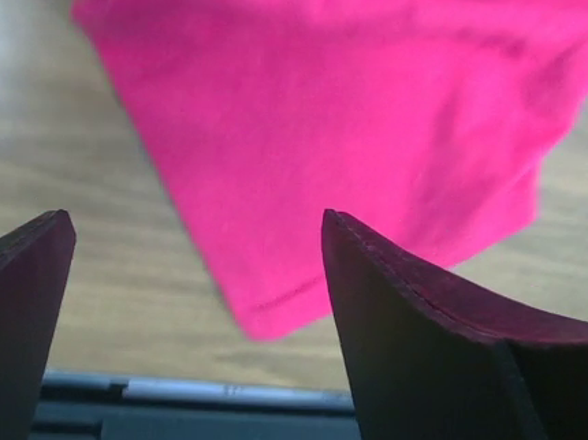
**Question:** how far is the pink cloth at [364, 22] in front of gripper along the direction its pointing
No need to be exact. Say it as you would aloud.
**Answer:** seventy-seven millimetres

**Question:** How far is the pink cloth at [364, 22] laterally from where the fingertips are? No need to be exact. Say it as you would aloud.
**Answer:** fifty-nine millimetres to the right

